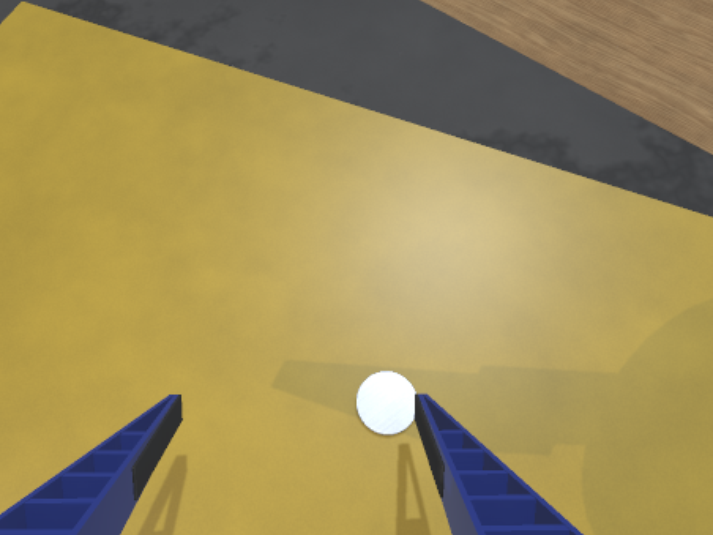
the coin @ x=387, y=403 distance from the spot at pixel x=679, y=18 ... 134.0 cm
the spot at pixel x=505, y=38 to the spot at pixel x=451, y=8 straight line ... 15.1 cm
the spot at pixel x=149, y=415 z distance from camera ... 15.5 cm
camera-nearest of the spot at pixel x=650, y=158 and the spot at pixel x=308, y=431 ... the spot at pixel x=308, y=431
estimated depth of the coin @ x=387, y=403 ... 19.7 cm
farther from viewpoint the spot at pixel x=451, y=8 vs the spot at pixel x=576, y=325 ... the spot at pixel x=451, y=8
